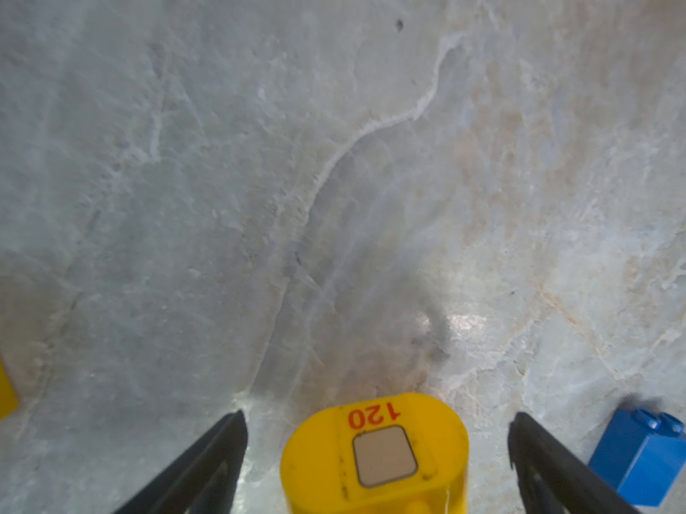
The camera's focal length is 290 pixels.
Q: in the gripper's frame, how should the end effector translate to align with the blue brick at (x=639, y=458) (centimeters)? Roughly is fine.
12cm to the right / 5cm down
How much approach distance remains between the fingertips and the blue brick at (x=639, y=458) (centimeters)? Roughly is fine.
Approximately 2cm
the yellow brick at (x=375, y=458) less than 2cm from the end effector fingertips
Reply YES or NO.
YES
